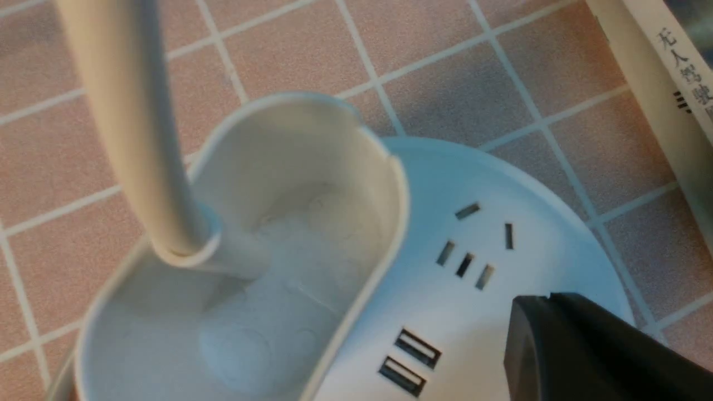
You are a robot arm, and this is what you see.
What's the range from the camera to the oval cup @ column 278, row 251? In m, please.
~0.150 meters.

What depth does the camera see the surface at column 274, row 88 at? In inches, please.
~7.4 inches.

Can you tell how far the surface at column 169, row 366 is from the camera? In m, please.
~0.120 meters.

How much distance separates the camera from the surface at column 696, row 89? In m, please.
~0.153 meters.

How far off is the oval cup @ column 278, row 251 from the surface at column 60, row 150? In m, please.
~0.095 meters.

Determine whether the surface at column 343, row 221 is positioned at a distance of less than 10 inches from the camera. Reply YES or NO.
YES.

